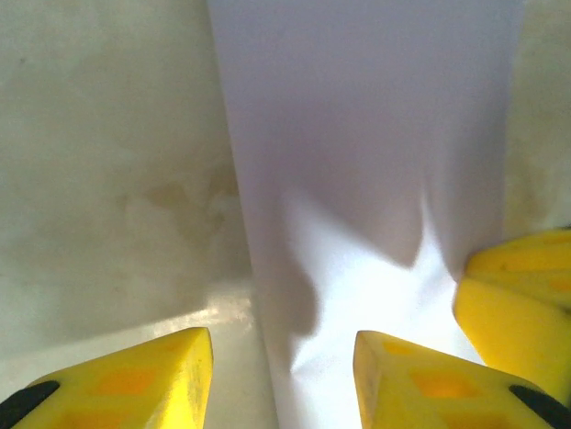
what is distance of point x=126, y=325 to the camera
(1) 11 mm (2) 49 mm (3) 24 mm (4) 101 mm
Answer: 4
Quick one: depth of point x=127, y=270?
(1) 48 mm (2) 392 mm (3) 195 mm (4) 97 mm
Answer: 4
What's the depth to point x=373, y=380?
(1) 76 mm (2) 111 mm
Answer: 1
Tell me how far into the scene point x=203, y=297 sits, measured from the camera.
(1) 25 mm (2) 13 mm (3) 52 mm (4) 105 mm
Answer: 4
What depth would a depth sensor at the camera report for point x=217, y=94?
(1) 48 mm (2) 91 mm (3) 26 mm
Answer: 2
Could you estimate how far point x=308, y=31 is from the camera?
(1) 245 mm (2) 150 mm (3) 92 mm (4) 56 mm
Answer: 3
What's the camera depth reading for point x=25, y=214?
(1) 189 mm (2) 40 mm (3) 87 mm
Answer: 3
